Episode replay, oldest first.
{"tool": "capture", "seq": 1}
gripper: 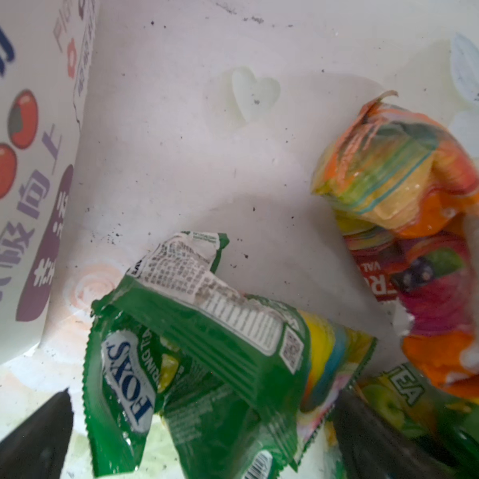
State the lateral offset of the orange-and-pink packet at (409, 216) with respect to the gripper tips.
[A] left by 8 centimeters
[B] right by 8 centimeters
B
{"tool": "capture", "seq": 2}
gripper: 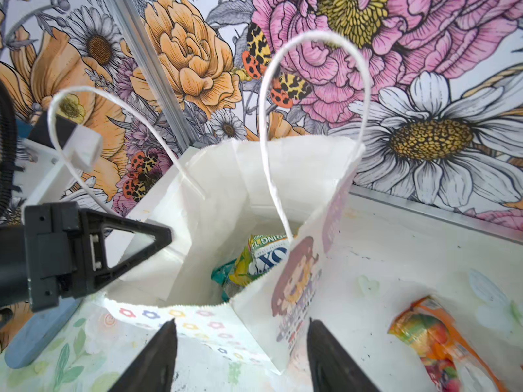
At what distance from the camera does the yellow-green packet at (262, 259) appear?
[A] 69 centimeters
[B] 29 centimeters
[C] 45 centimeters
B
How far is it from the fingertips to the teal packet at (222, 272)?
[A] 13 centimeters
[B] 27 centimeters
B
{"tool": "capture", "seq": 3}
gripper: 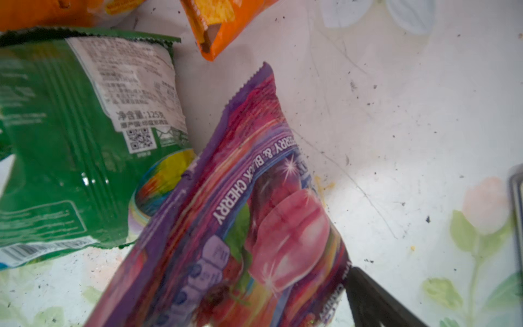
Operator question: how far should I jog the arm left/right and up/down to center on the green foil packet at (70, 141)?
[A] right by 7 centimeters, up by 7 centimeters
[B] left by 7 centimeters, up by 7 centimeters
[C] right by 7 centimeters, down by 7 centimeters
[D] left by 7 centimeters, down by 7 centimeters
B
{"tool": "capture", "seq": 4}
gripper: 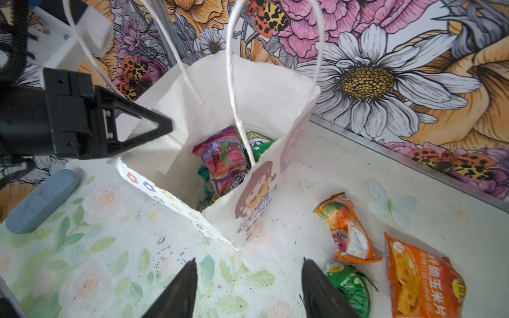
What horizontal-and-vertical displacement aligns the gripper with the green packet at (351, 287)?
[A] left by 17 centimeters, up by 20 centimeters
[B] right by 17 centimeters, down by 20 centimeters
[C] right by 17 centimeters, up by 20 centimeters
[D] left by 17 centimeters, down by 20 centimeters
B
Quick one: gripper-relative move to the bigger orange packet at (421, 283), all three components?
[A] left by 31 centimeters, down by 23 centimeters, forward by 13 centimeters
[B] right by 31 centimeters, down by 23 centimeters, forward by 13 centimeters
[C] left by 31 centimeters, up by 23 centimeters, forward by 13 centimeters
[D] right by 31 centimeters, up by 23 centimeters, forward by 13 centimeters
B
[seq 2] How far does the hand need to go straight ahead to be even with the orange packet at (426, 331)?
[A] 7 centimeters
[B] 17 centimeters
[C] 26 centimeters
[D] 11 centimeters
D
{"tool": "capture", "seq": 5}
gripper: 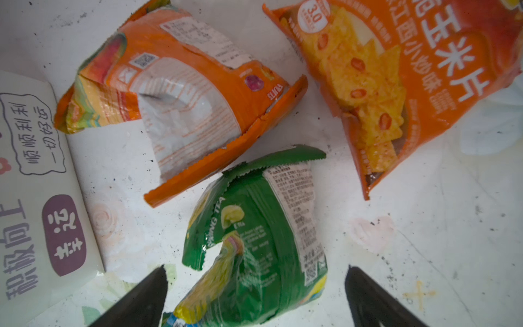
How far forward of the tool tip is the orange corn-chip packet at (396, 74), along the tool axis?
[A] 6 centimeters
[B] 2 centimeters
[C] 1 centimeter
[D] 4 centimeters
A
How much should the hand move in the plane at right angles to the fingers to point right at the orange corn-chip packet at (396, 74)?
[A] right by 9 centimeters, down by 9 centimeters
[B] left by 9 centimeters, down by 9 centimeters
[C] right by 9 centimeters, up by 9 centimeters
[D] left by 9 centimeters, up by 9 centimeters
C
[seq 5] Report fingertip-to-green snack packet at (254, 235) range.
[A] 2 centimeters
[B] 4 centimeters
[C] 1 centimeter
A
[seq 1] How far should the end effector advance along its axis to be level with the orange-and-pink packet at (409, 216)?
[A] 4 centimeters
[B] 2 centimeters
A
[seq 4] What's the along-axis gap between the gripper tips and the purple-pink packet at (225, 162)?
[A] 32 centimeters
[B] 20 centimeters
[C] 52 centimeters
B
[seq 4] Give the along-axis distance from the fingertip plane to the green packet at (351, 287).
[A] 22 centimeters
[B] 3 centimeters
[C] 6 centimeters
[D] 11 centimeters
D
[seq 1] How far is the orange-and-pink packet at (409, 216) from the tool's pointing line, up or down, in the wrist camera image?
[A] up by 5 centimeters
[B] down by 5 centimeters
A
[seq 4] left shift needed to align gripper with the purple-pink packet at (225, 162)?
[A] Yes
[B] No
A
